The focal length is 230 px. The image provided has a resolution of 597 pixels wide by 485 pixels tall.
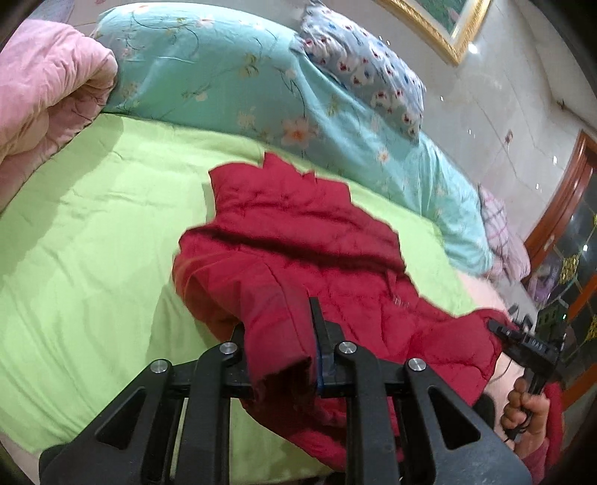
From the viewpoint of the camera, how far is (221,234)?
0.334 m

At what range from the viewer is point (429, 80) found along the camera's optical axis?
0.681m

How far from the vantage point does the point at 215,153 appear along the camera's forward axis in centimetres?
53.1

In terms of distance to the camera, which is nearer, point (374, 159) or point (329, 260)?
point (329, 260)

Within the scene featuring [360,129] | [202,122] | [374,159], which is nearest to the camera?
[202,122]

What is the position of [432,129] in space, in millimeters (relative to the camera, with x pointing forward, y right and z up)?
(845, 692, 551)

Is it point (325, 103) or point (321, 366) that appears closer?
point (321, 366)

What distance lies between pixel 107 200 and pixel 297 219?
1.126ft

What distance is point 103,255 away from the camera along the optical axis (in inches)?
9.78

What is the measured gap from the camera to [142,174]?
38.7 cm

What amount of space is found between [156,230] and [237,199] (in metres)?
0.146

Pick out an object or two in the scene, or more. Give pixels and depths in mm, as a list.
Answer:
- green bedsheet [93,243]: 250 mm
- red padded jacket [298,238]: 371 mm
- turquoise floral quilt [223,71]: 436 mm
- patterned pillow [366,71]: 508 mm

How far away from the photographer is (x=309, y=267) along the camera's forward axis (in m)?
0.387

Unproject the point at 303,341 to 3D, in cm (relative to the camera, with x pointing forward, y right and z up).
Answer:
(7.7, 0.6, -3.5)

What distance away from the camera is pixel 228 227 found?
1.104ft

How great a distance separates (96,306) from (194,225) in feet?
0.711

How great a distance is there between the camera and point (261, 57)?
42.8 centimetres

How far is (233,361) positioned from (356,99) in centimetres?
73.9
